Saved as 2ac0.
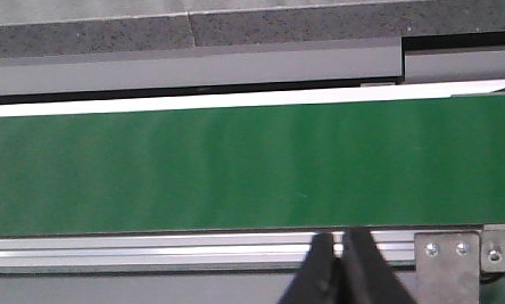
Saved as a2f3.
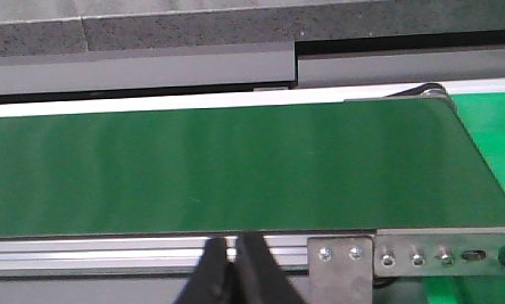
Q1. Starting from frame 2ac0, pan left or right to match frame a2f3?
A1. right

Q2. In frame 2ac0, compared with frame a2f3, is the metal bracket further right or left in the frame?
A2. right

